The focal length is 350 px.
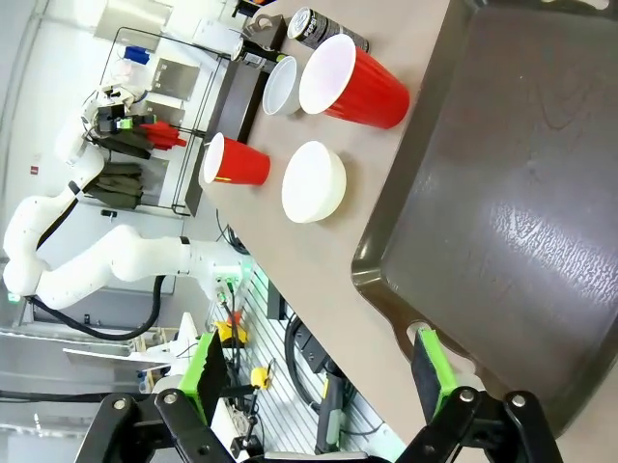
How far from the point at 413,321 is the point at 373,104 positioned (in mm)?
234

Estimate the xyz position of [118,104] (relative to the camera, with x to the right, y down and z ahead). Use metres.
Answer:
(-0.521, -0.359, 0.787)

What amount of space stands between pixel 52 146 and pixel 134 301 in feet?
7.35

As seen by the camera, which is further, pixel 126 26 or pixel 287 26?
pixel 126 26

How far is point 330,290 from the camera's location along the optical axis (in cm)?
47.0

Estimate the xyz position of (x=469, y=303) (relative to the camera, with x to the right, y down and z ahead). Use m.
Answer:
(0.144, 0.059, 0.298)

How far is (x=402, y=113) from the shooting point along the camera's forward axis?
1.280 ft

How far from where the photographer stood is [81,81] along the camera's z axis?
2936 mm

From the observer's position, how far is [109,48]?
292.9 cm

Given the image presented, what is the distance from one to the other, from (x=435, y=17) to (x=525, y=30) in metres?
0.13

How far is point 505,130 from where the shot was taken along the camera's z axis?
11.09 inches

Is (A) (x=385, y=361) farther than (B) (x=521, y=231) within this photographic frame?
Yes

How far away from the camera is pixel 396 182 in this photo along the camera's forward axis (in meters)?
0.37

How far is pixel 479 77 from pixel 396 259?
218mm

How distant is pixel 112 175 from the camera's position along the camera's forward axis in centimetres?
337.4

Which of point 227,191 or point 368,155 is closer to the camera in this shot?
point 368,155

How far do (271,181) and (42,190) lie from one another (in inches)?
157.41

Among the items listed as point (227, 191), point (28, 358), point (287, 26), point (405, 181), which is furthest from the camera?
point (28, 358)

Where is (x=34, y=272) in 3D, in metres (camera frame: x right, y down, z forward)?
(-0.750, 0.089, 0.727)

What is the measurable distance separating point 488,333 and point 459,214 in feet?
0.38

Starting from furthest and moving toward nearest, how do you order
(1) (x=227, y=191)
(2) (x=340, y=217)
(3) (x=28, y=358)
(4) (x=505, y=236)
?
(3) (x=28, y=358) > (1) (x=227, y=191) > (2) (x=340, y=217) > (4) (x=505, y=236)

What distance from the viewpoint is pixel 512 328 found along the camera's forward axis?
0.851ft

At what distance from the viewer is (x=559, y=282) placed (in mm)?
230
